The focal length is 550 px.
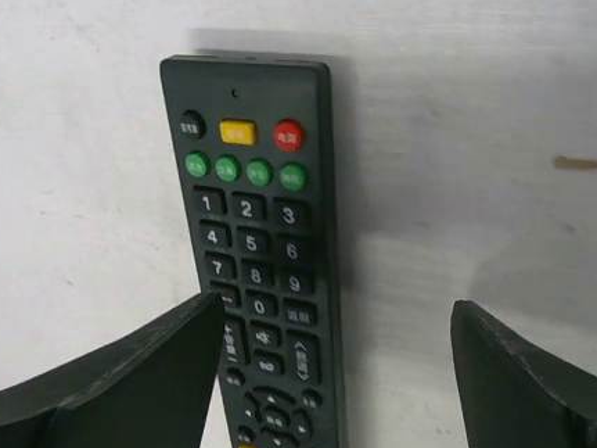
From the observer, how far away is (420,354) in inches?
6.86

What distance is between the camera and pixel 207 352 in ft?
0.460

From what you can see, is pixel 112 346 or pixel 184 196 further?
pixel 184 196

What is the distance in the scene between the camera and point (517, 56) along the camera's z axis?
11.7cm

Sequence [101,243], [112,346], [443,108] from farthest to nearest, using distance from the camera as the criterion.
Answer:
[101,243], [443,108], [112,346]

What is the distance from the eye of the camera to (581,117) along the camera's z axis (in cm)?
11.6

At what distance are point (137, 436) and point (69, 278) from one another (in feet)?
0.584

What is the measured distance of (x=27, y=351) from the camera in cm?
32.2

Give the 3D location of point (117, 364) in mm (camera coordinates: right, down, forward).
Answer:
(-32, 25, 98)

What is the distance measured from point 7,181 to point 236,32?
144 millimetres

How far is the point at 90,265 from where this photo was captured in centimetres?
24.4

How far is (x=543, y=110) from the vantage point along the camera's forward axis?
0.392 feet

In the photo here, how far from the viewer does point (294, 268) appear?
0.158 meters

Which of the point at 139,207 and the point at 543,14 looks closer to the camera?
the point at 543,14

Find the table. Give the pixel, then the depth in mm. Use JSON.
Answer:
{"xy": [578, 75], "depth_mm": 113}

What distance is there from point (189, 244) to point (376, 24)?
10.9 centimetres

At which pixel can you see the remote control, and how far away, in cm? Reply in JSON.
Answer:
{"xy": [252, 257], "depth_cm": 16.3}

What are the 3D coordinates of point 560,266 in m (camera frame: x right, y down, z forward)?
(0.068, 0.011, 0.135)

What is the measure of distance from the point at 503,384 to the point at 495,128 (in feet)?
0.206
